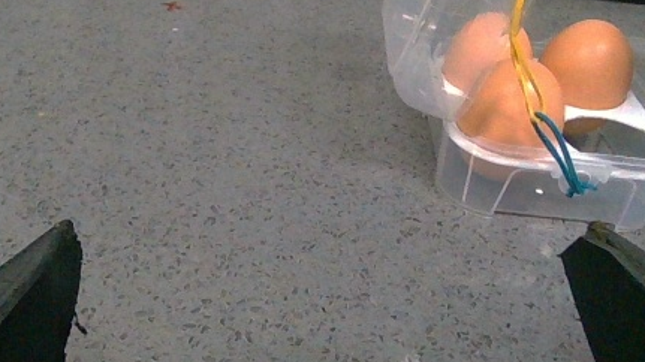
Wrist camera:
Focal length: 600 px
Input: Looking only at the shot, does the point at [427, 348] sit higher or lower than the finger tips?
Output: lower
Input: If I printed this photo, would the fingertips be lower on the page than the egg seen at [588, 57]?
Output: yes
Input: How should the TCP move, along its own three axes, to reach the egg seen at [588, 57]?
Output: right 13.9 cm, down 4.4 cm, forward 17.5 cm
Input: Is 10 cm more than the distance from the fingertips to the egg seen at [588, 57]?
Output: no
